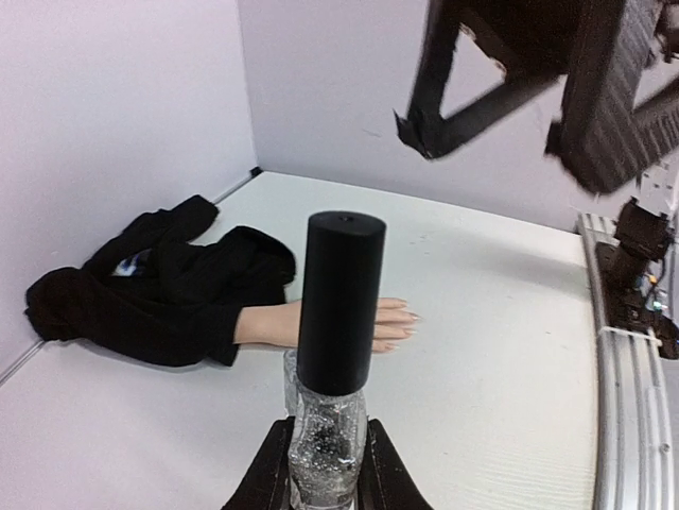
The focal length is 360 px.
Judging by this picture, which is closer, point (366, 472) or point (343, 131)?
point (366, 472)

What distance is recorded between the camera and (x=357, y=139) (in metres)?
0.731

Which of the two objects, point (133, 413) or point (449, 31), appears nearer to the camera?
point (449, 31)

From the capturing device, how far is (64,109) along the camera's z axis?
412 millimetres

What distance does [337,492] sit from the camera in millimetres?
66

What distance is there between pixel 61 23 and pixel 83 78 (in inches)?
3.81

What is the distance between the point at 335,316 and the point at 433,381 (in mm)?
341

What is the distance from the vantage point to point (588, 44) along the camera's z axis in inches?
1.85

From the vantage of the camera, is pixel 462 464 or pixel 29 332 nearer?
pixel 462 464

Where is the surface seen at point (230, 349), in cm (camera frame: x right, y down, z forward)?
(-11.1, 11.3, 38.4)

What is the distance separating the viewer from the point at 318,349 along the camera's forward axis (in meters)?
0.069

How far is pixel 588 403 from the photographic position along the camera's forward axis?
304 millimetres

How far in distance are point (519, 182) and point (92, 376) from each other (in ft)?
2.474

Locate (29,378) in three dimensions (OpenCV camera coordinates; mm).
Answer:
(-421, 183, 360)

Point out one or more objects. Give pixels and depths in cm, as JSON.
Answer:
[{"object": "cap", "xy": [340, 303], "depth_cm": 6.5}, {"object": "nail polish bottle", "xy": [327, 425], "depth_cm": 7.1}, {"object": "sleeve", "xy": [159, 292], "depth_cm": 44.4}]

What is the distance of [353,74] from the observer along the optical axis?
2.153 ft

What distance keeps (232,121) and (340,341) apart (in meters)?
0.794

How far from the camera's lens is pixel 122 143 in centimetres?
52.7
